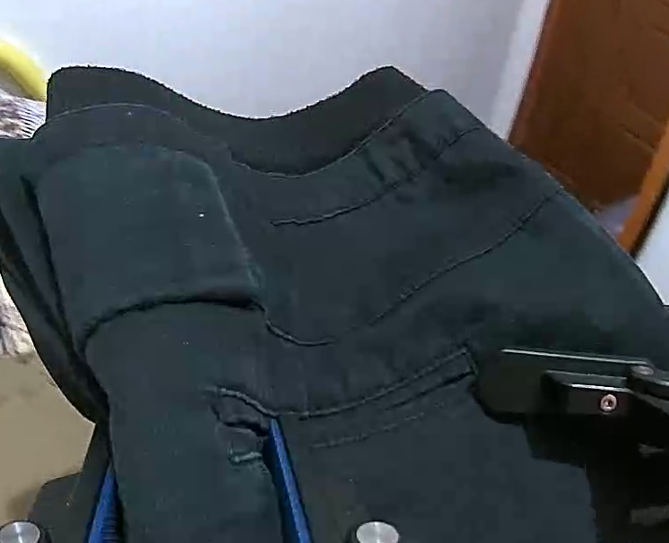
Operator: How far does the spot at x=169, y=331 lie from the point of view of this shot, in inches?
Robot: From the viewpoint of this photo, the spot at x=169, y=331 is 4.3in away.
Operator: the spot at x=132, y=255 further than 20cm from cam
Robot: no
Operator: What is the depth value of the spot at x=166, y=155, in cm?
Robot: The camera is separated from the spot at x=166, y=155 by 13.8cm.
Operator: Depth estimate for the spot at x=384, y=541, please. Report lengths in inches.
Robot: The distance from the camera to the spot at x=384, y=541 is 3.4in.
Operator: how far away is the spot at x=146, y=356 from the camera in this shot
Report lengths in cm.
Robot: Relative to the camera, the spot at x=146, y=356 sits at a depth of 10.3cm.
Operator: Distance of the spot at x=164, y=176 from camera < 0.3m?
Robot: yes
